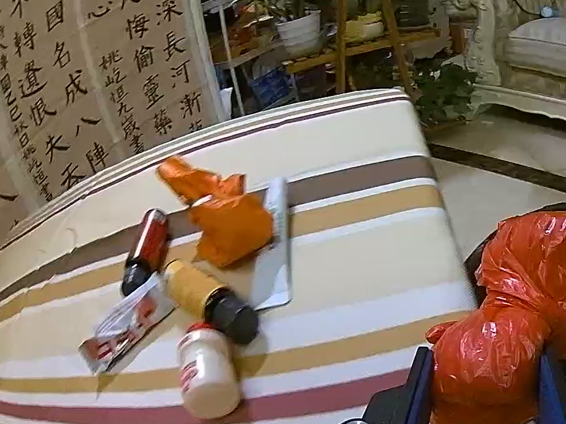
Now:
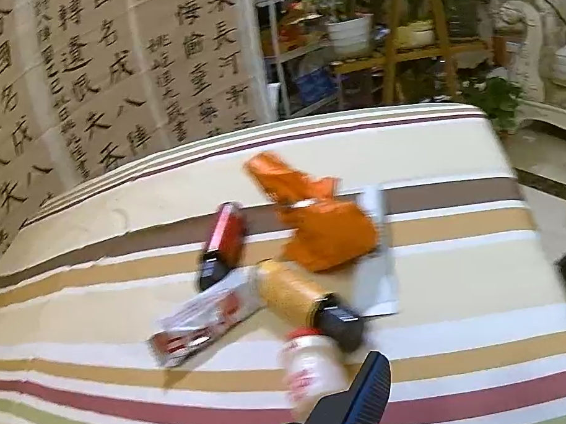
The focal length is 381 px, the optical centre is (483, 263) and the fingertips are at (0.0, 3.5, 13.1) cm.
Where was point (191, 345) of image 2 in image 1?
[117, 349]
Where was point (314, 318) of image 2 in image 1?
[207, 312]
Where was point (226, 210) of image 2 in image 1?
[150, 216]
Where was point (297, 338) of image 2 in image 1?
[190, 333]
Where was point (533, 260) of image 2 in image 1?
[433, 237]
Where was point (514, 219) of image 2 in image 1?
[417, 197]
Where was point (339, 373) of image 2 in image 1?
[222, 365]
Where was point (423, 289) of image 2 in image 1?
[319, 277]
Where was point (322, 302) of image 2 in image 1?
[213, 296]
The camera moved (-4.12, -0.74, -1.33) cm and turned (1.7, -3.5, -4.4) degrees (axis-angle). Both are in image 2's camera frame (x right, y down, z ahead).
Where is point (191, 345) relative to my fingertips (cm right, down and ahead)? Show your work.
In image 1: (117, 349)
Lens distortion: too large to triangulate
Depth ≈ 15.4 cm
Right of the camera ≈ -15.4 cm
Down from the camera ≈ 4.4 cm
Offset = (right, down, depth) - fingertips = (-15.4, 4.4, 15.4) - (0.0, 3.5, 13.1) = (-15.4, 0.9, 2.3) cm
Between the fingers? no
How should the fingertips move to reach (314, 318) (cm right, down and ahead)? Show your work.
In image 1: (207, 312)
Lens distortion: too large to triangulate
Depth ≈ 15.9 cm
Right of the camera ≈ -7.7 cm
Down from the camera ≈ 2.5 cm
Offset = (right, down, depth) - fingertips = (-7.7, 2.5, 15.9) - (0.0, 3.5, 13.1) = (-7.7, -1.0, 2.8) cm
Between the fingers? no
